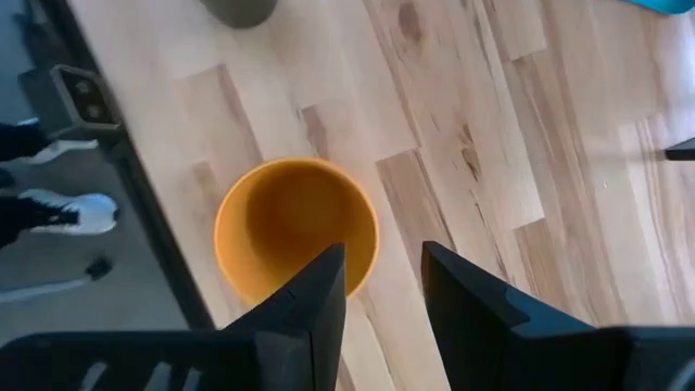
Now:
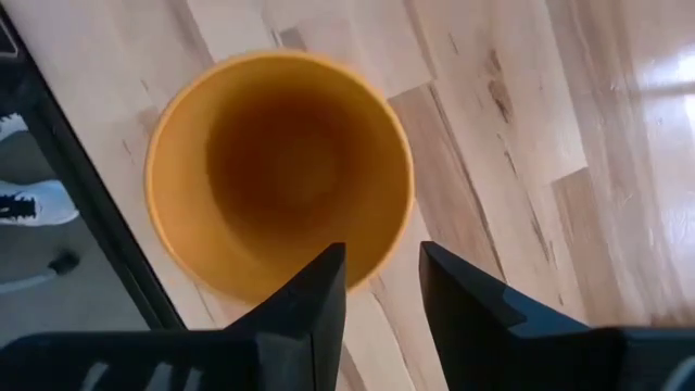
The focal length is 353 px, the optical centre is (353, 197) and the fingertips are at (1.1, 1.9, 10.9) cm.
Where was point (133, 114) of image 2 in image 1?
[190, 165]
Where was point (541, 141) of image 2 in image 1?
[505, 196]
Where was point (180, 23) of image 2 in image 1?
[230, 104]
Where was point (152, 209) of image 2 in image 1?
[216, 247]
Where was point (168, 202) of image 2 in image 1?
[225, 240]
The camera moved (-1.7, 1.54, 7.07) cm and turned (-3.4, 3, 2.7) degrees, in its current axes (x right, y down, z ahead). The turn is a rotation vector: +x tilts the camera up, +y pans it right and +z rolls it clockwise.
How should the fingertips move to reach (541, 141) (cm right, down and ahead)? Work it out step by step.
In image 1: (505, 196)
Lens distortion: small
Corrected for the turn = (505, 196) rotated by (3.4, -3, -2.7) degrees = (483, 169)
Disparity in x = 483 - 541 = -58 px
Pixels from centre = 483 - 353 = 130 px
Depth = (focal length * move right - pixels from centre * move ahead) / disparity = (353 * (-1.7) - 130 * 7.07) / (-58) = (-600.1 - 919.1) / (-58) = -1519.2 / (-58) = 26.2 cm
Right of the camera = (x - centre x) * depth / focal length = (541 - 353) * 26.2 / 353 = 14.0 cm
Down from the camera = (y - centre y) * depth / focal length = (141 - 197) * 26.2 / 353 = -4.2 cm
From the fingertips = (right, down, depth) - fingertips = (14.0, -4.2, 26.2) - (1.1, 1.9, 10.9) = (12.9, -6.1, 15.3) cm
Is that point where the fingertips would close? no
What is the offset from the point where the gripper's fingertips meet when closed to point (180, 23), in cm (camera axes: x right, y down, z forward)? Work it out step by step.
In image 1: (230, 104)
Lens distortion: small
Corrected for the turn = (230, 104) rotated by (3.4, -3, -2.7) degrees = (202, 86)
Disparity in y = 86 - 23 = 63 px
Pixels from centre = 86 - 197 = -111 px
Depth = (focal length * move down - pixels from centre * move ahead) / disparity = (353 * 1.54 - (-111) * 7.07) / 63 = (543.62 - (-784.77)) / 63 = 1328.39 / 63 = 21.1 cm
Right of the camera ~ -10.5 cm
Down from the camera ~ -10.5 cm
From the fingertips = (right, down, depth) - fingertips = (-10.5, -10.5, 21.1) - (1.1, 1.9, 10.9) = (-11.6, -12.4, 10.2) cm
Is that point where the fingertips would close? no
